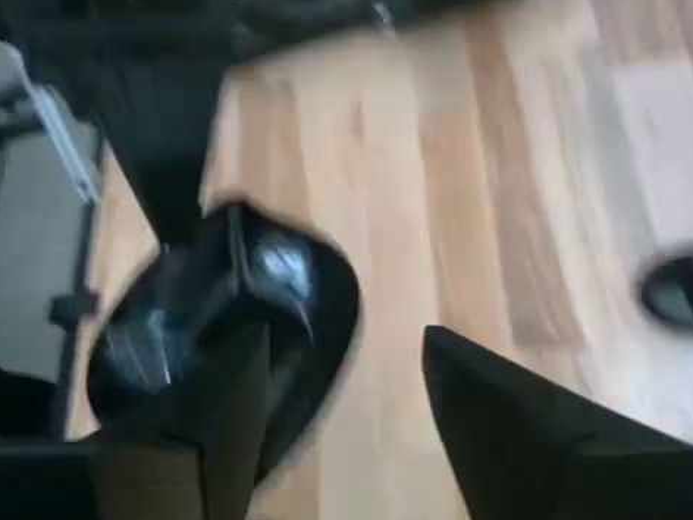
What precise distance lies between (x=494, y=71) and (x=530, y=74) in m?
0.026

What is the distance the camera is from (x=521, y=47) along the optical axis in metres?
0.366

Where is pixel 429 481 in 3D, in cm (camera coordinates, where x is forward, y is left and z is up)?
(29.3, -5.0, -13.4)

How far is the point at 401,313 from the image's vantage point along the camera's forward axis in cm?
33.0

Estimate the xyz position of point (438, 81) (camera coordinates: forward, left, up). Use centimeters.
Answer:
(37.7, -7.0, 13.9)

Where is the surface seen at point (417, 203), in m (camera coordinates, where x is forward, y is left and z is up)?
(0.351, -0.050, 0.041)

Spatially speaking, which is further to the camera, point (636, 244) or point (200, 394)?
point (636, 244)

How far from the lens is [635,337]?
287 millimetres

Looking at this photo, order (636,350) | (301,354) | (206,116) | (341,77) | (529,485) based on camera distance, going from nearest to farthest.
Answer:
(529,485) < (301,354) < (206,116) < (636,350) < (341,77)

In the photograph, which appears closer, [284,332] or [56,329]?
[284,332]

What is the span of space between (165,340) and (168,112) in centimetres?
7.8

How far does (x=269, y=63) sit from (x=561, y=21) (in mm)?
240

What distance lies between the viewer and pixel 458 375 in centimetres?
8.8

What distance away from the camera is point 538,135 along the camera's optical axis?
1.120ft

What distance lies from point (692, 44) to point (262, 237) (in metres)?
0.336

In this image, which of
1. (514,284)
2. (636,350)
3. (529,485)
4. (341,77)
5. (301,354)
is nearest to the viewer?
(529,485)

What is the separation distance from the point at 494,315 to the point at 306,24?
0.950 ft

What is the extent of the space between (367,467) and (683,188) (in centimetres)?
25.8

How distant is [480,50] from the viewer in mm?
375

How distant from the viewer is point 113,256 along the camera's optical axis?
423 millimetres

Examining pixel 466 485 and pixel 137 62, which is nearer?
pixel 466 485

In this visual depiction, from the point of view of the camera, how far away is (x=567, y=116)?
0.340 meters

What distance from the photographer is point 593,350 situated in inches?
11.46
